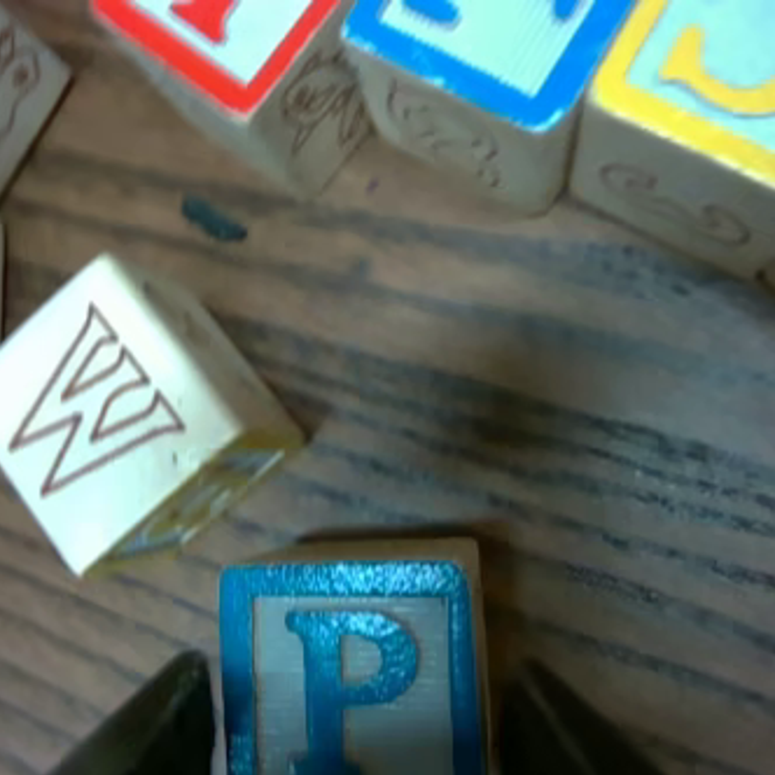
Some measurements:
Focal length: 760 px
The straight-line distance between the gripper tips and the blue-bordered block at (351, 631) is one centimetre.
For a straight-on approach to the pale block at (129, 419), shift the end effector three centimetres left and three centimetres up.
